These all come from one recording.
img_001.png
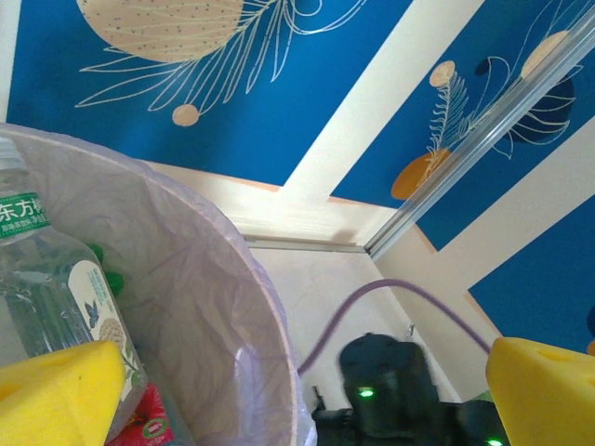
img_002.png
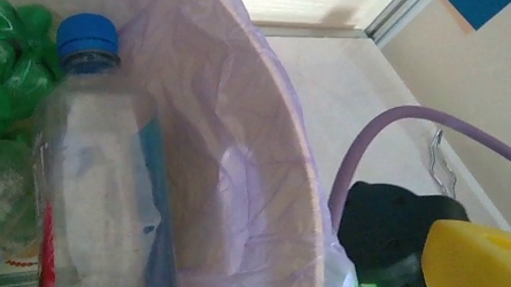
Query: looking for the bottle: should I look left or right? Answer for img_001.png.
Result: left
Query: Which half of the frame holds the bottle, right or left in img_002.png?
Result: left
